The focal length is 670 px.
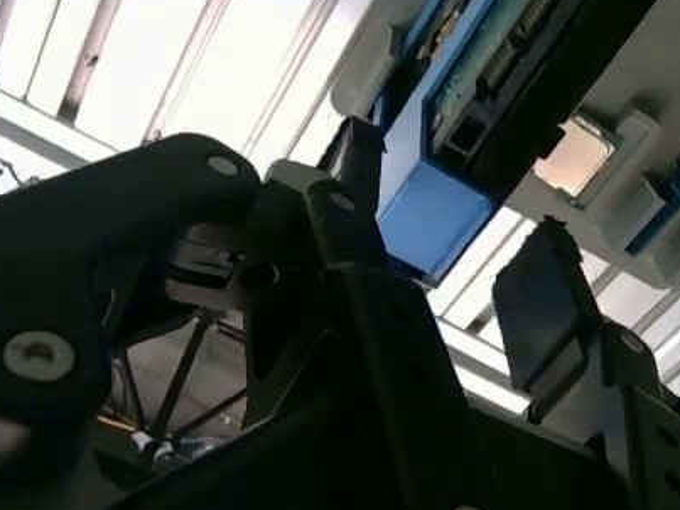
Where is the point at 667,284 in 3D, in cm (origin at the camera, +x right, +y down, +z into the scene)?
(17.4, 1.6, 34.2)

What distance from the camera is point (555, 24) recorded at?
0.14 metres

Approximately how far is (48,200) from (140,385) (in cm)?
161.2

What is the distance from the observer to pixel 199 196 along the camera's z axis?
9.8 cm

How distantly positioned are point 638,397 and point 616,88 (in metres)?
0.23

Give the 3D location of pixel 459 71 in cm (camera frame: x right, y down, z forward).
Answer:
(3.0, -4.6, 16.4)

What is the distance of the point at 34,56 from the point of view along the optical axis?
1.049 ft

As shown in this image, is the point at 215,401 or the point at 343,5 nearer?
the point at 343,5

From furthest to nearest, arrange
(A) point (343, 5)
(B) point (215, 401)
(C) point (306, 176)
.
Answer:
(B) point (215, 401) > (A) point (343, 5) > (C) point (306, 176)

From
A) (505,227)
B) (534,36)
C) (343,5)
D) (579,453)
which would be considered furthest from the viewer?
(505,227)

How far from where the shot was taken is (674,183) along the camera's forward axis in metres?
0.30

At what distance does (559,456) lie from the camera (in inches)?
3.43

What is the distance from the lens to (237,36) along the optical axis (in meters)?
0.30

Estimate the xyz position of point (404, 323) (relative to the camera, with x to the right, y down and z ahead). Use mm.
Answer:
(8, 9, 87)

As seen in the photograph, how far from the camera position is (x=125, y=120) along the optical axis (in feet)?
1.09

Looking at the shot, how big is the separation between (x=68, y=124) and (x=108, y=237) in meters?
0.28

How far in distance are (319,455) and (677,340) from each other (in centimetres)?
35.8

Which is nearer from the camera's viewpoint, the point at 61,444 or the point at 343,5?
the point at 61,444

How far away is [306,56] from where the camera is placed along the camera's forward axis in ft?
1.00

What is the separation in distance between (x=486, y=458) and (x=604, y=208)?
0.899ft

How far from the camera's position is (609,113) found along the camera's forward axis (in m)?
0.29

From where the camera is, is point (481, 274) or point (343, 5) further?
point (481, 274)

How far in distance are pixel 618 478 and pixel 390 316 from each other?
1.41 inches
